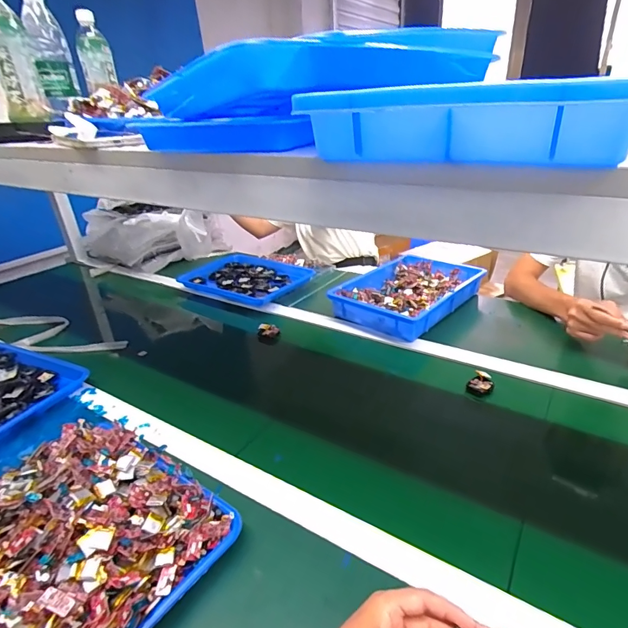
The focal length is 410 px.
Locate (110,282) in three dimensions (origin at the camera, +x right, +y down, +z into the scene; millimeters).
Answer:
(-658, -105, 1397)

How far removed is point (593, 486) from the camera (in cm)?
87.3

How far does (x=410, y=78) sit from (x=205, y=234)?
3.150 feet

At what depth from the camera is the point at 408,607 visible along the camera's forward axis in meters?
0.346

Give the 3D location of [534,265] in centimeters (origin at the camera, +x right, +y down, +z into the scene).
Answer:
(53.4, -11.7, 95.9)

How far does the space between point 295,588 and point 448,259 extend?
225.8cm

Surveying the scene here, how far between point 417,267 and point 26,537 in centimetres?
93.6

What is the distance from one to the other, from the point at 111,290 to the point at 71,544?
1.112m

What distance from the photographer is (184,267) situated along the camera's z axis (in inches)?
54.65

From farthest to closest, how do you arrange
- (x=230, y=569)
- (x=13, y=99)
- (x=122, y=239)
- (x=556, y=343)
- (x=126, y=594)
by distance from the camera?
(x=122, y=239) > (x=556, y=343) > (x=13, y=99) > (x=230, y=569) > (x=126, y=594)

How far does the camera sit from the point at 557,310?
0.849m

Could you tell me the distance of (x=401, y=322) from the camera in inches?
32.50

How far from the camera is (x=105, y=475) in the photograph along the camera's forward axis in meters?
0.495

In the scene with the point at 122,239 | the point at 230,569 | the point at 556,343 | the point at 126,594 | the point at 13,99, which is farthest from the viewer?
the point at 122,239

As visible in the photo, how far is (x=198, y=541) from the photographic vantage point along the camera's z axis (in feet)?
1.518

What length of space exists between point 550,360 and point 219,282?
2.667 ft

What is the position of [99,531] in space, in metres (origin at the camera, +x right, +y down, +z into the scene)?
(-0.215, 0.221, 0.430)

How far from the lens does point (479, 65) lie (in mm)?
435

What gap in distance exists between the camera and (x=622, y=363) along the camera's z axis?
75.3 centimetres

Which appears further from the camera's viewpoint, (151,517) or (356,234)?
(356,234)

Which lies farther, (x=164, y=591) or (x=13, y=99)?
(x=13, y=99)

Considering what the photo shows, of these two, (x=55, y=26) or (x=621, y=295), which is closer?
(x=55, y=26)

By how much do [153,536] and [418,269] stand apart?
33.31 inches
